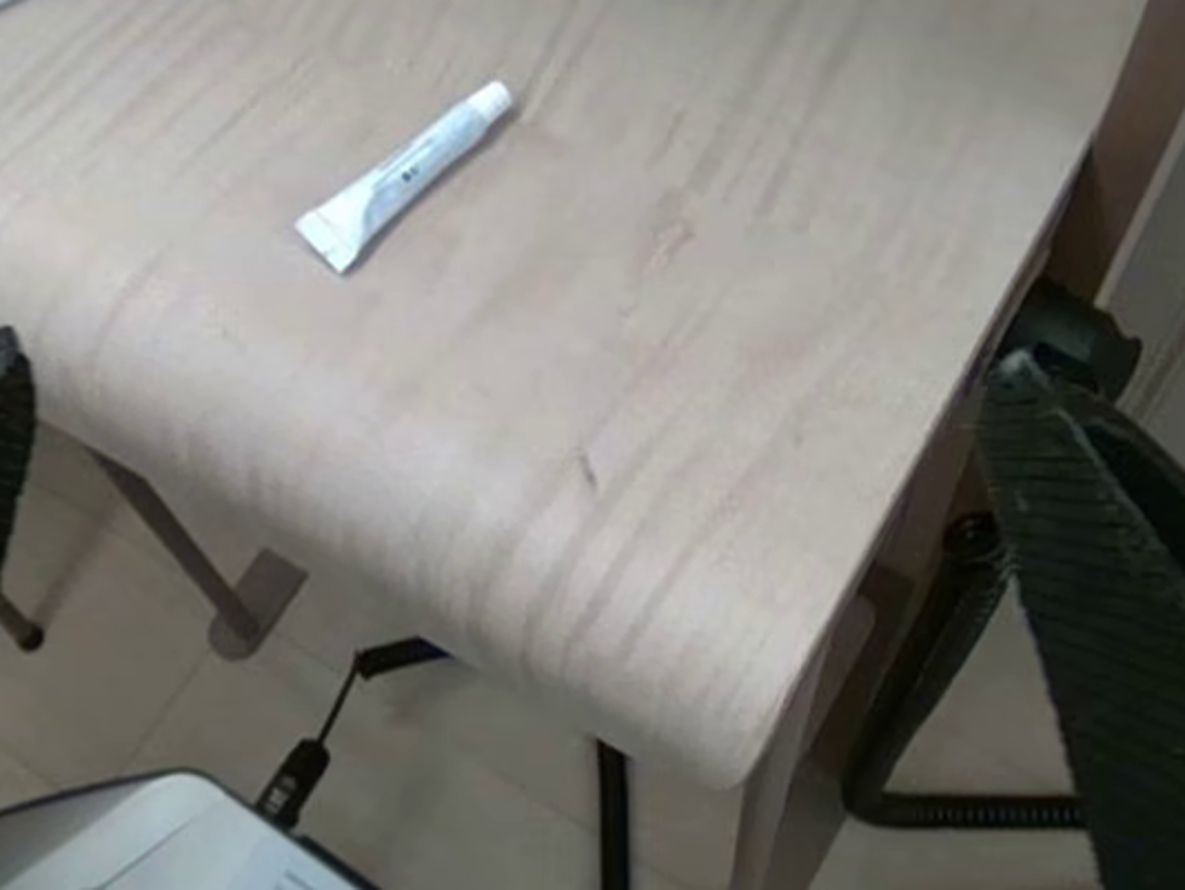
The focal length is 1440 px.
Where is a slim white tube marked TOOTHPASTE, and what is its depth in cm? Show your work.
Position in the image: (349, 220)
Edges: (316, 252), (487, 84)
Size in the image = √((487 - 316)² + (252 - 84)²) = 240 px
True size ≈ 7.1 cm
Depth = focal length · true size / size in the image = 1440 · 7.1 / 240 = 42.6 cm
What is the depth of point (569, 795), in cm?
108.2
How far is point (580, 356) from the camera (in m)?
0.39
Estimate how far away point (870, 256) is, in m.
0.38
